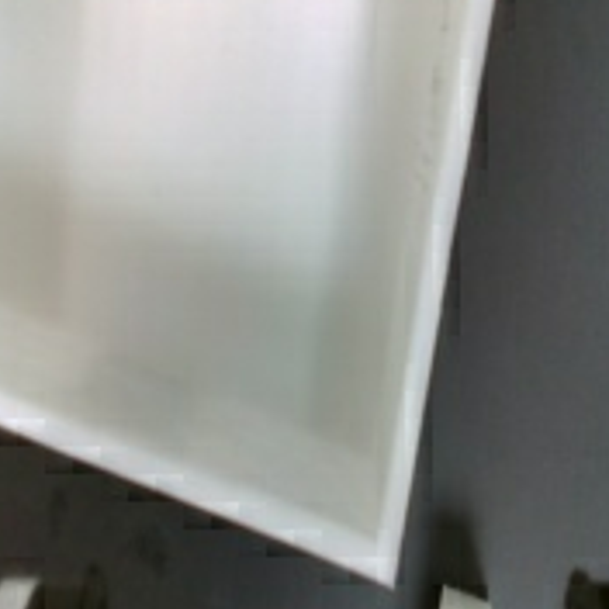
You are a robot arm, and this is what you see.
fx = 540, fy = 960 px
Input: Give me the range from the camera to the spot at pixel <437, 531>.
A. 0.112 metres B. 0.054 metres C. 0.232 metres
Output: C
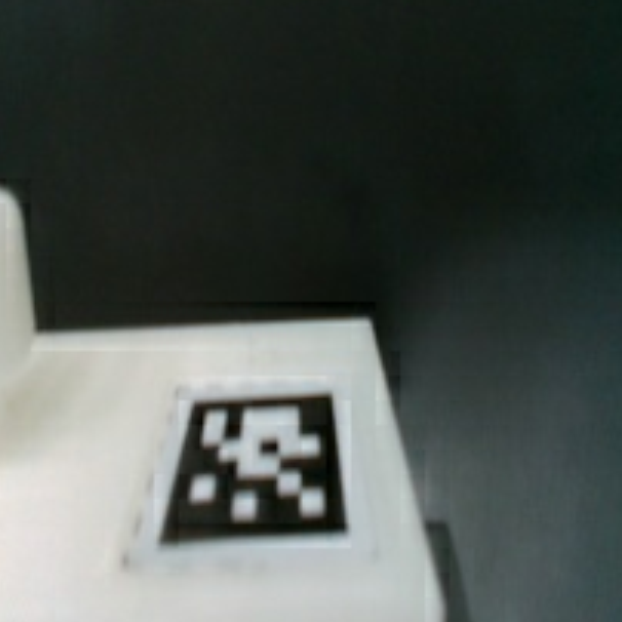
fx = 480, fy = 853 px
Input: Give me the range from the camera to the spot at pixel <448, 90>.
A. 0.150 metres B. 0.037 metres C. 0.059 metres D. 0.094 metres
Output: D
